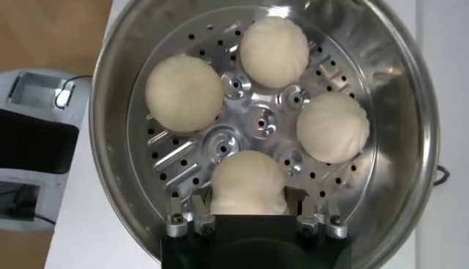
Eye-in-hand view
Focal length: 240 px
Operator: Can I get the width of the cream-white baozi near (274, 51) in m? Digits only.
Robot: 0.070
Operator: How far away from the viewer does the cream-white baozi near (274, 51) sit in m? Digits only.
Robot: 0.231
